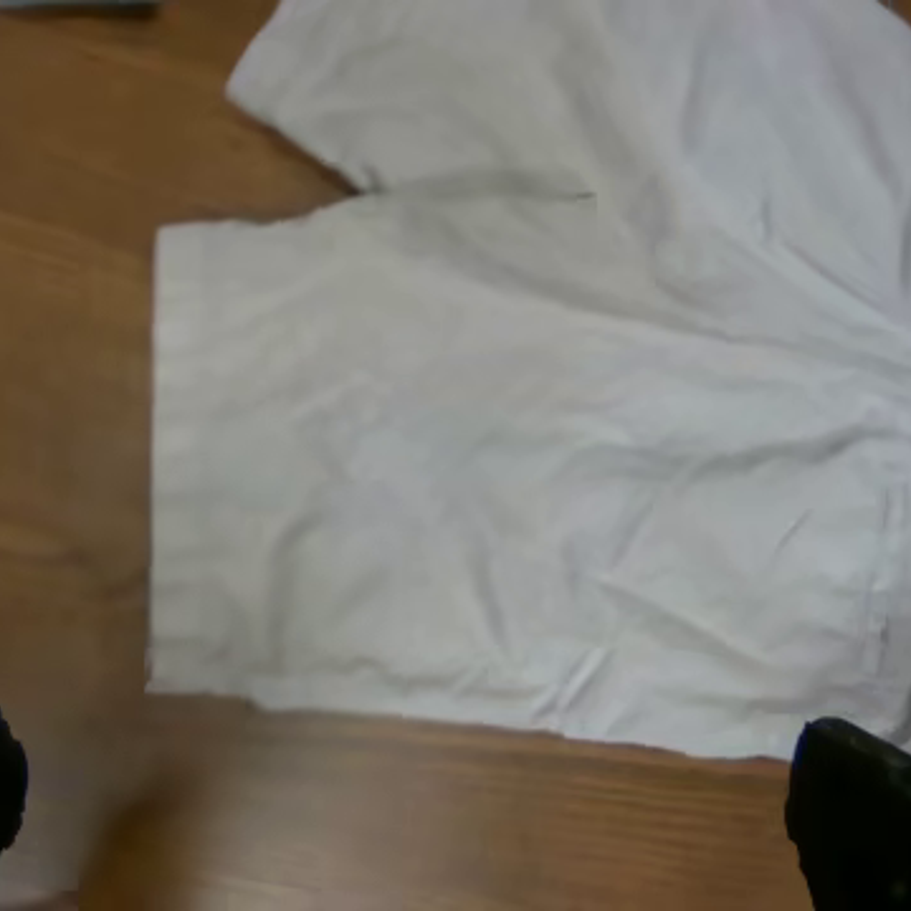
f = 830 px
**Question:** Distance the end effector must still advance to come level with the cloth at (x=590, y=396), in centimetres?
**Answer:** 39.6 cm

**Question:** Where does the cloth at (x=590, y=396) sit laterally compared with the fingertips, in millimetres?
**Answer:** right: 112 mm

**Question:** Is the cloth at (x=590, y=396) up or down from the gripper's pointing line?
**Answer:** down

